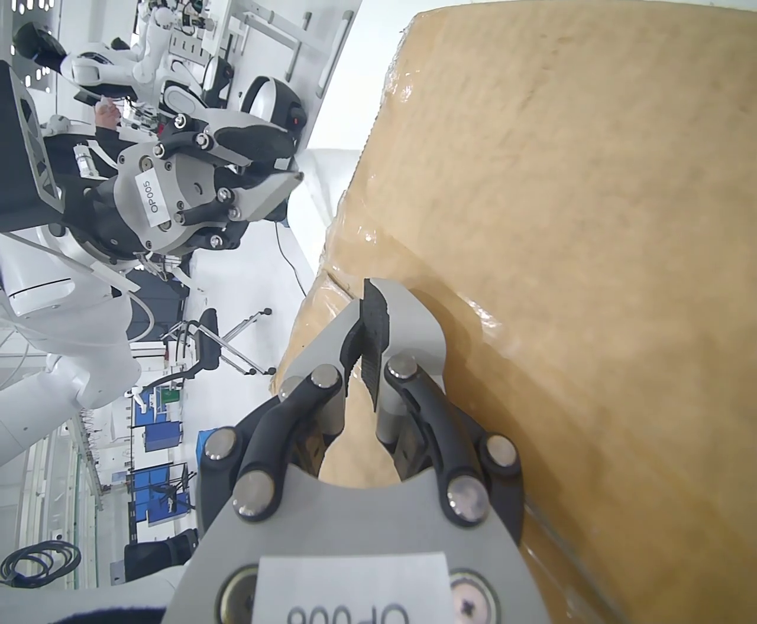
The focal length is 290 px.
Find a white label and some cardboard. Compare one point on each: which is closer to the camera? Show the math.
White label: pixel (151, 194), depth ≈ 18.2 cm
Cardboard: pixel (556, 172), depth ≈ 8.0 cm
Compare the depths: 8.0 < 18.2
Closer to the camera: cardboard
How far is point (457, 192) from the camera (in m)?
0.10
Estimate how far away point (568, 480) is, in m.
0.07
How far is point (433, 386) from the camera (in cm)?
7.7
